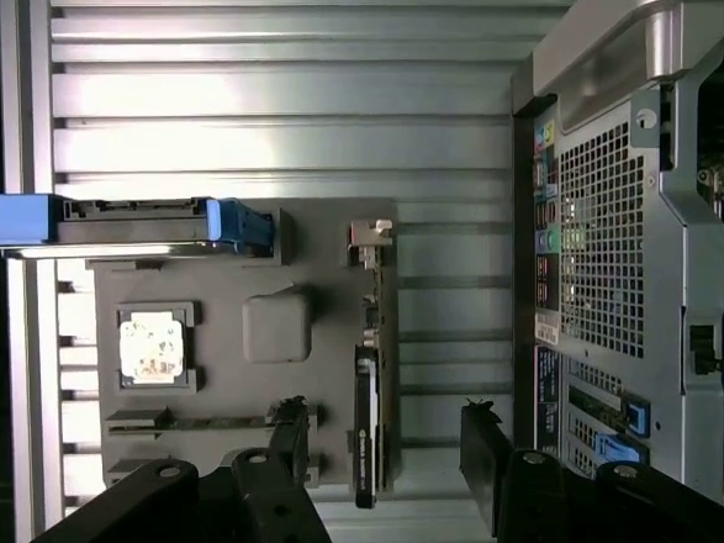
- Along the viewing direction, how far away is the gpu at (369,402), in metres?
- about 0.277 metres
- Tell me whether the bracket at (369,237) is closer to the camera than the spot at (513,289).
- yes
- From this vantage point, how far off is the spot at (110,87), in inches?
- about 13.8 inches
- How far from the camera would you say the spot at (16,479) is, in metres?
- about 0.357 metres
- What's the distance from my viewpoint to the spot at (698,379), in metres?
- about 0.193 metres
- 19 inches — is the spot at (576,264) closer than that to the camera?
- yes
